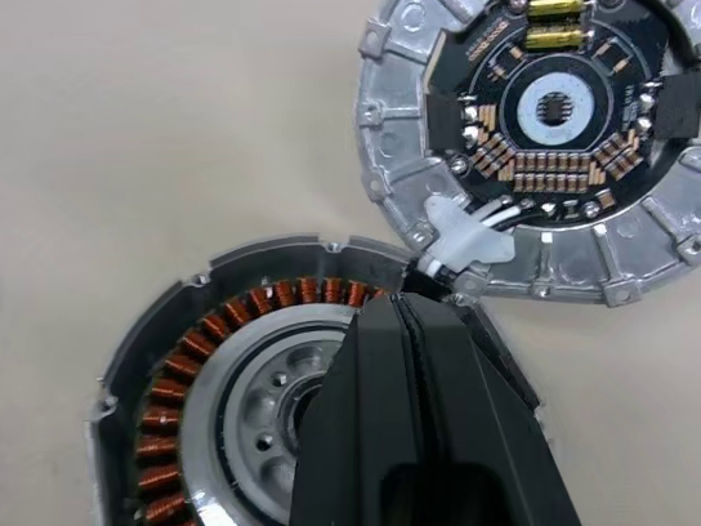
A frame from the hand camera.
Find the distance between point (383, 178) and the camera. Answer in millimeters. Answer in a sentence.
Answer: The camera's distance to point (383, 178) comes out to 123 mm.
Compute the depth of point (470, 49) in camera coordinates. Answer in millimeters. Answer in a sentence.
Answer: Measured from the camera, point (470, 49) is 115 mm away.
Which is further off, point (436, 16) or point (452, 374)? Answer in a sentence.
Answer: Of point (436, 16) and point (452, 374), the one with the larger depth is point (436, 16).
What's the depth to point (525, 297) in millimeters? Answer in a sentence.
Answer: In this image, the depth of point (525, 297) is roughly 123 mm.
